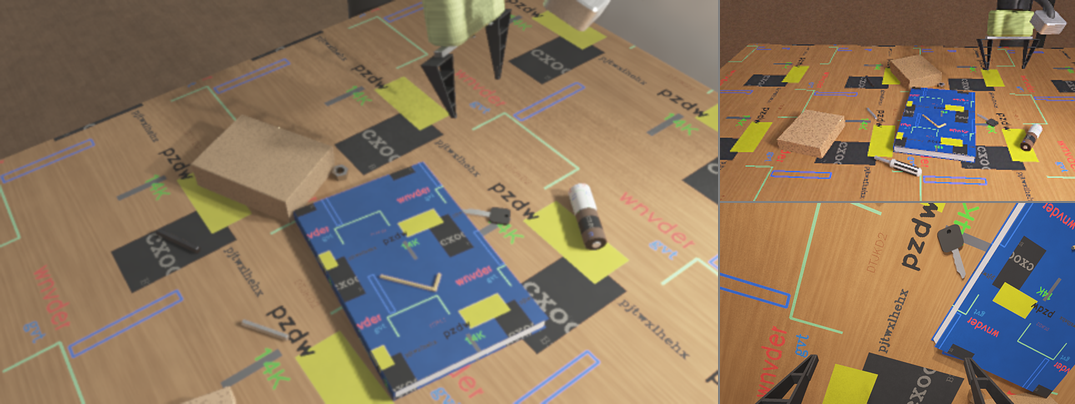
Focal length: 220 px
Tell me how much more distant the spot at (1064, 368) is than the spot at (836, 279). [inches]
Answer:
1.4
I'd like to know the distance between the key at (953, 245) and the book at (1025, 297). [inches]
Answer:
3.3
Find the distance between the book at (1025, 297) and the camera. [inches]
Answer:
8.1
